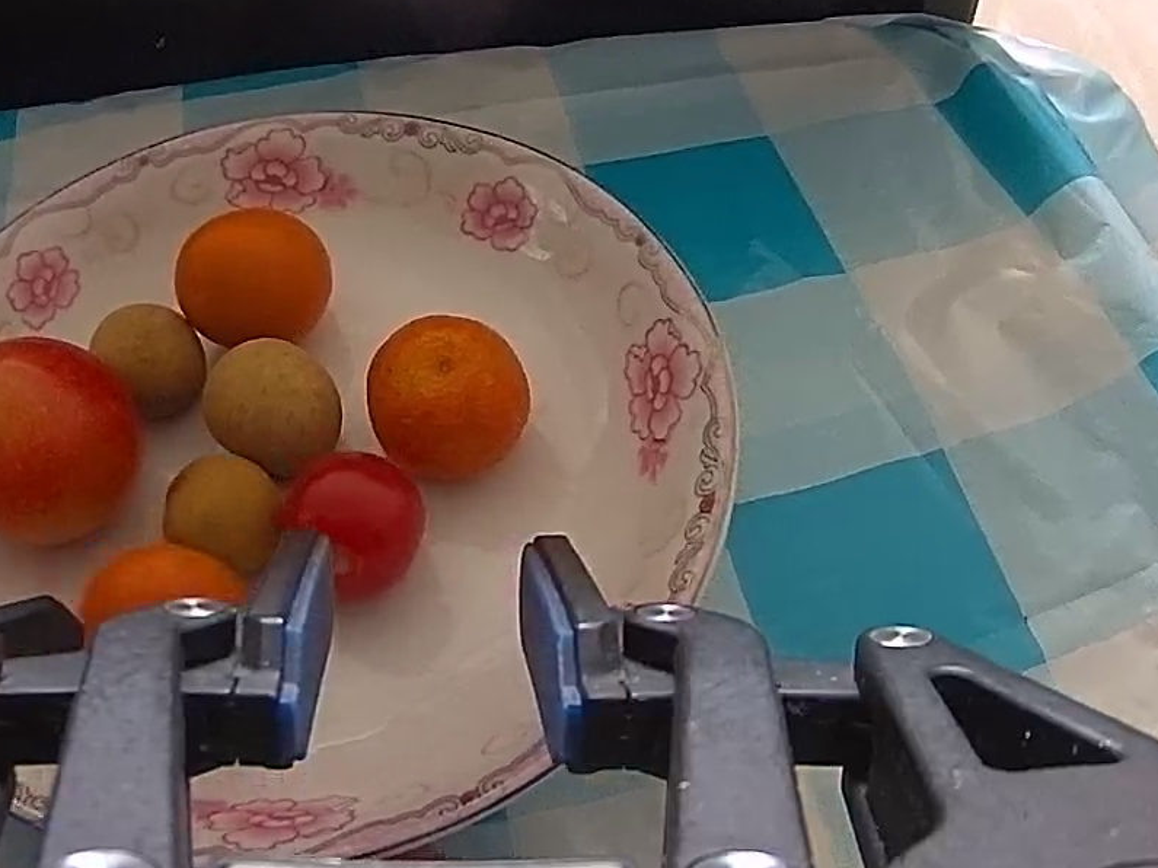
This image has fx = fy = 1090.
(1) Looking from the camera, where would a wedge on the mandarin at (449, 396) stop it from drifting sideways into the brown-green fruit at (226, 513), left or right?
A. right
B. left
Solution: B.
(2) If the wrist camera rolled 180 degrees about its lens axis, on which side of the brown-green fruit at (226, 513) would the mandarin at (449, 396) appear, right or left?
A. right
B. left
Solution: B.
